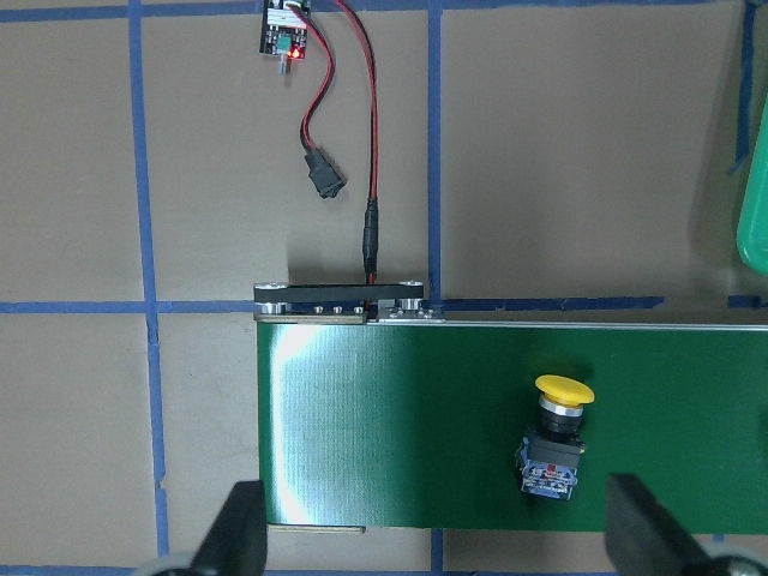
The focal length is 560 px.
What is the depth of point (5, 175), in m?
0.460
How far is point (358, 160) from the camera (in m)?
0.448
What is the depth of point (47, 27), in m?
0.446
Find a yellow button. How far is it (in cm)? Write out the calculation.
Location: (564, 390)
Endpoints: (535, 381), (593, 401)
Size in the image = sqrt((593 - 535)^2 + (401 - 381)^2) = 61 px
Real size ≈ 3.9 cm
Depth = focal length * real size / size in the image = 560 * 3.9 / 61 = 35.8 cm
